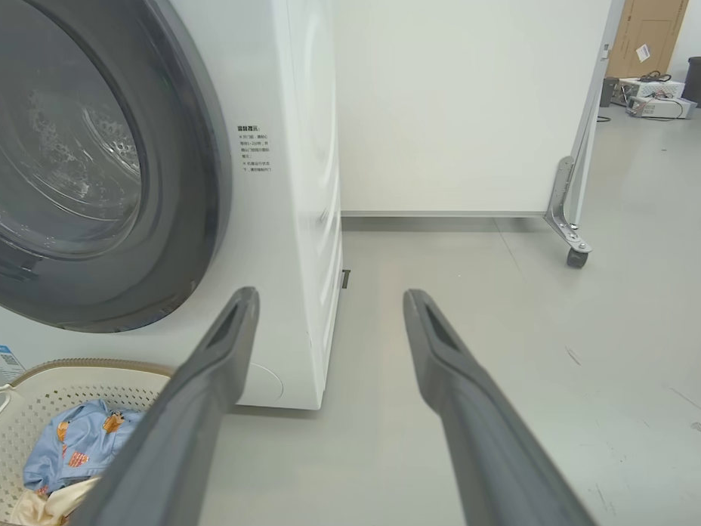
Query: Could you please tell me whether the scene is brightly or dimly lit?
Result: The scene is brightly lit.
Query: Now find how far the caster @ x=576, y=261 is from the washing machine @ x=302, y=220. Measure in metres. Digits only.
Result: 0.79
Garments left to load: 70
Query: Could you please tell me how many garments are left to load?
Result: There are 70 garments left to load.
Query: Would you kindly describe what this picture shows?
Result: Two grey gripper fingers reach into a room with a white front-loading washing machine, a basket of clothes on the left, and a white board on a wheeled stand standing on a pale floor.
